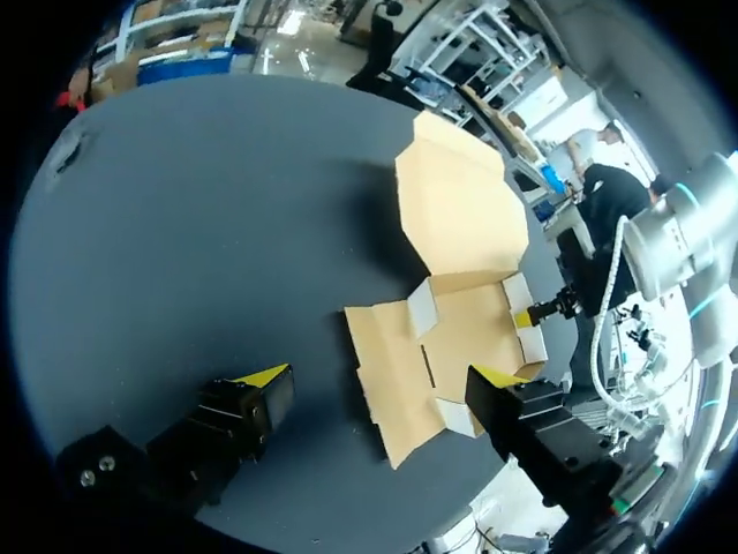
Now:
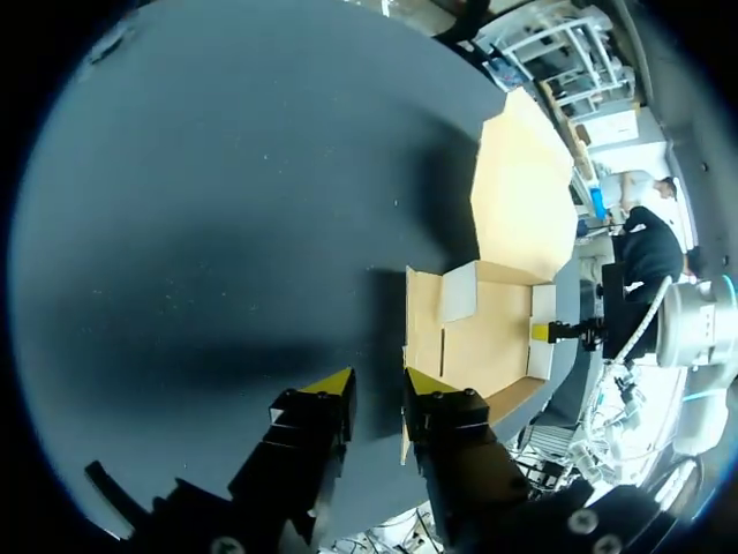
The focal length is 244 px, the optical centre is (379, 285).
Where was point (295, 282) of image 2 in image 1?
[275, 339]
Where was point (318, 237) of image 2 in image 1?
[284, 298]
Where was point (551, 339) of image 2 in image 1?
[535, 322]
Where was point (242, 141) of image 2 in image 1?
[204, 233]
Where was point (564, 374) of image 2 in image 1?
[569, 349]
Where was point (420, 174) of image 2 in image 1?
[358, 220]
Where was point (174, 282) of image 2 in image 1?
[177, 359]
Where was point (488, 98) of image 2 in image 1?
[409, 125]
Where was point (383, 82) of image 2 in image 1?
[307, 147]
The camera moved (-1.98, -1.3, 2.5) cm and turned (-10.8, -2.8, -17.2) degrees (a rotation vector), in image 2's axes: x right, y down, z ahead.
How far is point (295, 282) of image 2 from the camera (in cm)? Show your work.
In image 1: (275, 339)
Lens distortion: too large to triangulate
Depth by eye ≈ 14.6 cm
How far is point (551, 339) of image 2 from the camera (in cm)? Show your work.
In image 1: (535, 322)
Lens distortion: too large to triangulate
Depth by eye ≈ 26.5 cm
